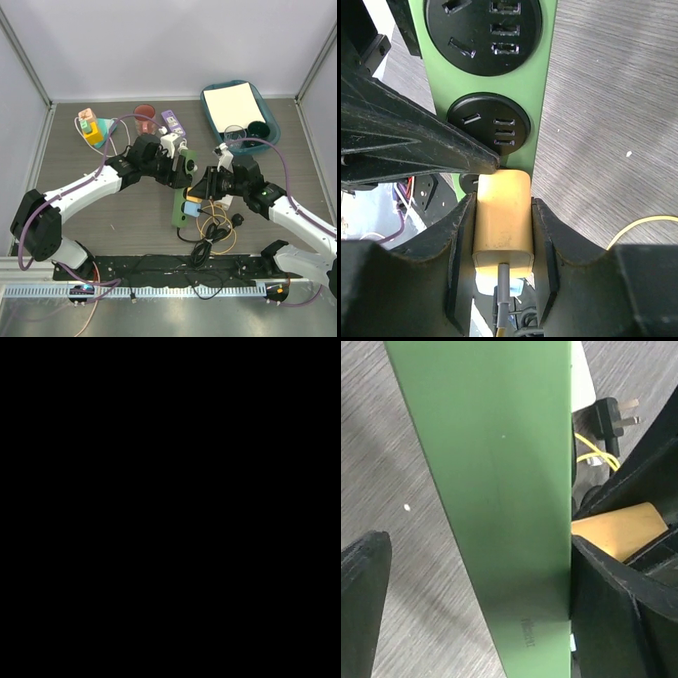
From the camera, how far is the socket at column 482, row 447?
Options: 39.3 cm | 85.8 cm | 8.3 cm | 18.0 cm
8.3 cm
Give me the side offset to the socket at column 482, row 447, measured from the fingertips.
Right: 0.3 cm.
